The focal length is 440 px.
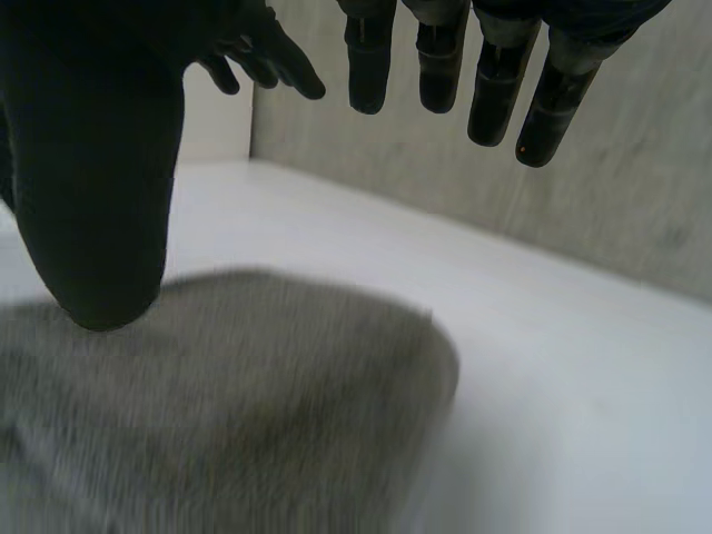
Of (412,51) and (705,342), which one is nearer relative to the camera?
(705,342)

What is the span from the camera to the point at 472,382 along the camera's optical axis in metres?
0.316

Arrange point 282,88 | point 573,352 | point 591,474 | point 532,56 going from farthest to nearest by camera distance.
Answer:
point 282,88 > point 532,56 > point 573,352 > point 591,474

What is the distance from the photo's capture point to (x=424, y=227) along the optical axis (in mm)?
669

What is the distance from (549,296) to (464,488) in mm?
322

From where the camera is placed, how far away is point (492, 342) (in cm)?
37.6

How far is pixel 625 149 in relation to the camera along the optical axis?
1.826ft

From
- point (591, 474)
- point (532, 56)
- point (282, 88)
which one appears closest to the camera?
point (591, 474)

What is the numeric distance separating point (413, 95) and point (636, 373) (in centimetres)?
52.1

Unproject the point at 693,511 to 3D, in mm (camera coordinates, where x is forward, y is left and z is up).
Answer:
(234, -183, -133)

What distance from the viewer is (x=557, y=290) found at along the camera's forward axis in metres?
0.511

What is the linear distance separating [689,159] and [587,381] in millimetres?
358

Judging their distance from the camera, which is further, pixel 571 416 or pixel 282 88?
pixel 282 88

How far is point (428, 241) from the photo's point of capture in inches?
23.95

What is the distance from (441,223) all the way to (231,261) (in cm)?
37.9

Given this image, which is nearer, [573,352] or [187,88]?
[573,352]

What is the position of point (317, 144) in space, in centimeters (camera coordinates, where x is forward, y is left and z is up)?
(85.0, 6.7, 23.1)

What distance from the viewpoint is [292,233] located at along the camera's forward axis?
0.557 m

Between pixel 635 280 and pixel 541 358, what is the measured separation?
321 millimetres

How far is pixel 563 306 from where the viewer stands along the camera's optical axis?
471mm

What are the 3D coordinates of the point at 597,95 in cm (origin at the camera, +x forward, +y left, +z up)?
(56.0, -31.7, 21.7)

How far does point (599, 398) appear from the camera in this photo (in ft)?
1.048

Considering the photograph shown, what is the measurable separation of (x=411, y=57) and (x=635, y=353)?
535mm
